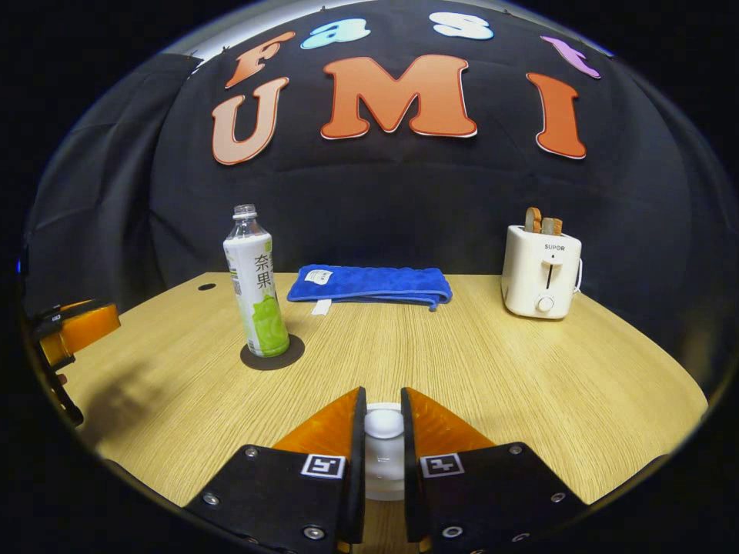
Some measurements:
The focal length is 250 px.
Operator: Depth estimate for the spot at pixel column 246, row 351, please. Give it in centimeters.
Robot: 31.6 centimeters
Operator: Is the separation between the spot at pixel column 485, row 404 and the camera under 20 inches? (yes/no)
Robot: yes
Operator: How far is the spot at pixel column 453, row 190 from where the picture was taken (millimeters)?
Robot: 540 millimeters
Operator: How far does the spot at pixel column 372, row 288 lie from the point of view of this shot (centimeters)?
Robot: 51.8 centimeters
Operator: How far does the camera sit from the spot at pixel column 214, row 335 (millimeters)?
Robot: 354 millimeters
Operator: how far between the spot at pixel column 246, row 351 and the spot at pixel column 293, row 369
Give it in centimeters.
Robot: 9.2 centimeters
